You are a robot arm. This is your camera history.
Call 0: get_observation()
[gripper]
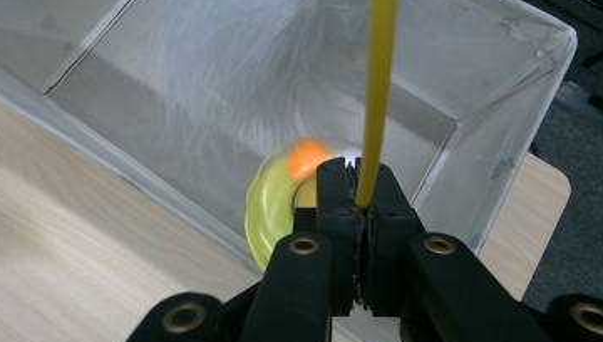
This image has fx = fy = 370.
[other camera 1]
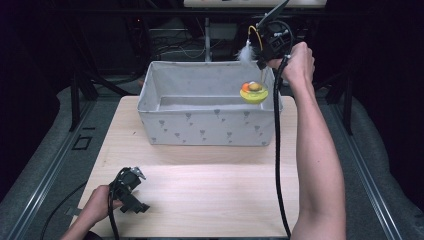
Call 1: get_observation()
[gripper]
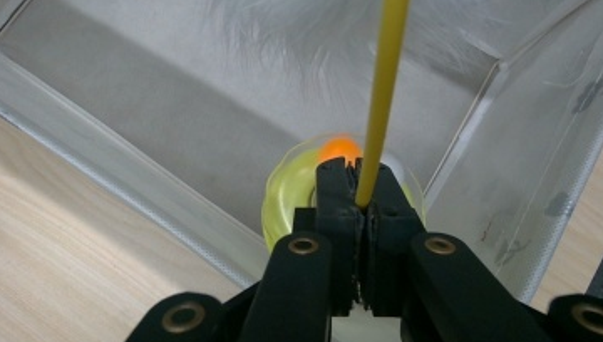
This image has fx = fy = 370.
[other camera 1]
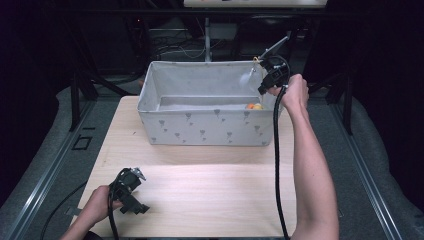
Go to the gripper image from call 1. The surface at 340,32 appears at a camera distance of 356 millimeters.
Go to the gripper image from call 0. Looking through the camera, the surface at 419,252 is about 70 millimeters away.
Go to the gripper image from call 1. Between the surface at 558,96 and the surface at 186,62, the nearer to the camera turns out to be the surface at 558,96.
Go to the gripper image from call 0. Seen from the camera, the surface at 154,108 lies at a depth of 453 millimeters.
